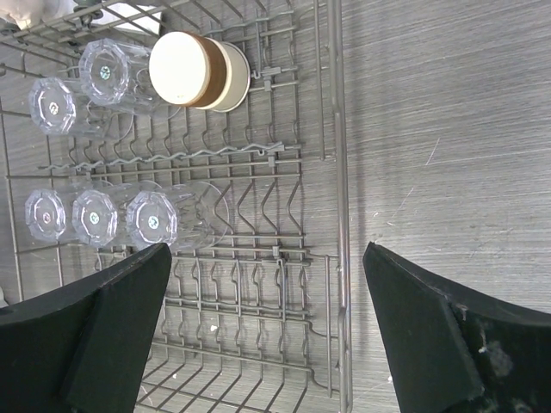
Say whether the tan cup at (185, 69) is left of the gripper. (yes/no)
yes

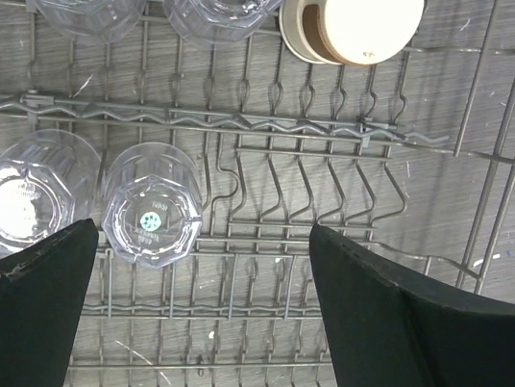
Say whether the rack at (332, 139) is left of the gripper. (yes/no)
no

